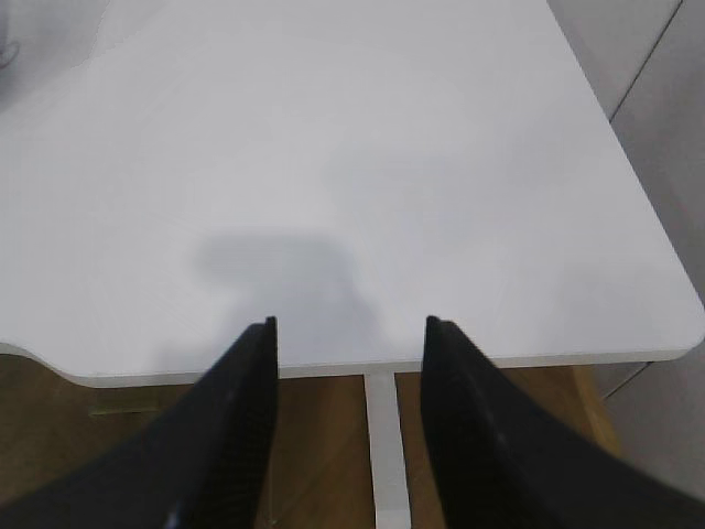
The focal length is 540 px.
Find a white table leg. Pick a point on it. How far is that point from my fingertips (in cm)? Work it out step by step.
Where the fingertips would meet: pixel (350, 357), depth ≈ 12.1 cm
White table leg: pixel (392, 513), depth ≈ 98.5 cm
Forward = object depth - fingertip depth = 98.5 - 12.1 = 86.4 cm
Right of the fingertips ≈ 6.9 cm
Down from the fingertips ≈ 46.1 cm
Total distance = √(forward² + right² + down²) = √(86.4² + 6.9² + 46.1²) = 98.2 cm
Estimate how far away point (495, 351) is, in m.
0.34
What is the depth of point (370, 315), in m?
0.35
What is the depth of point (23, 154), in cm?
40.0
